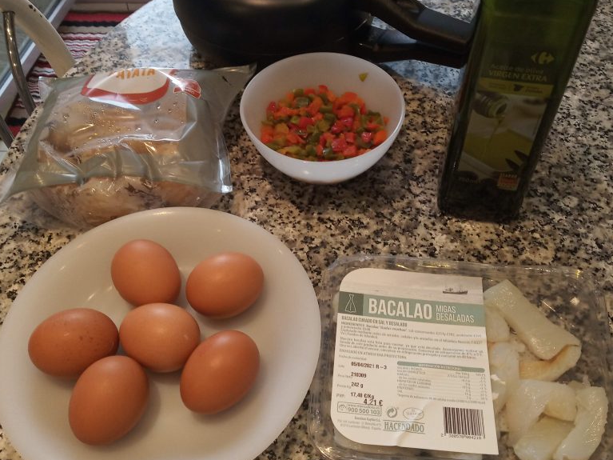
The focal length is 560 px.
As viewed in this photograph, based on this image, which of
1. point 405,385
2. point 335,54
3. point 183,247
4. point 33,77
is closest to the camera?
point 405,385

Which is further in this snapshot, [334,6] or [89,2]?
[89,2]

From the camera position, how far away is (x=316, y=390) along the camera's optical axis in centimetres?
54

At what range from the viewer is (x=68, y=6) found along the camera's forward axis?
234cm

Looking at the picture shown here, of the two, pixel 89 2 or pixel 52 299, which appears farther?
pixel 89 2

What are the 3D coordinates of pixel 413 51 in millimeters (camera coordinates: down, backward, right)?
(-252, -787, 152)

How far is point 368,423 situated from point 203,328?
0.66 ft

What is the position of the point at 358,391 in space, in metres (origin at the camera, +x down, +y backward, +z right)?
(0.15, -0.53, 0.05)

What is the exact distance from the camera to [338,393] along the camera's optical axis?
534 millimetres

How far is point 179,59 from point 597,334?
703 mm

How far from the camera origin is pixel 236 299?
0.57 m

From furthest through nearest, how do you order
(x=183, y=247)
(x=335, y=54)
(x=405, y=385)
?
(x=335, y=54), (x=183, y=247), (x=405, y=385)

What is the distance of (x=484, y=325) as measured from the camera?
572mm

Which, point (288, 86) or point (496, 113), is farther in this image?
point (288, 86)

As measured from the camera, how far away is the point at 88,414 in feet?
1.61

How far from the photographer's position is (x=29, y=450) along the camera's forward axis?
0.48 m

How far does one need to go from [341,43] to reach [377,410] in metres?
0.50

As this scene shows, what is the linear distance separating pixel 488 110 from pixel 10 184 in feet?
1.81

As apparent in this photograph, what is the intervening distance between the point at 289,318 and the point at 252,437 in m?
0.13

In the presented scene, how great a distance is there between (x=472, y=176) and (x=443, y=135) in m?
0.16

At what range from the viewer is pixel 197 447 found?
511mm

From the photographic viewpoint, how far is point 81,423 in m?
0.49

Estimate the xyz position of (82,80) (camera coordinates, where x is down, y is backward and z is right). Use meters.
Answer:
(-0.20, -0.75, -0.30)
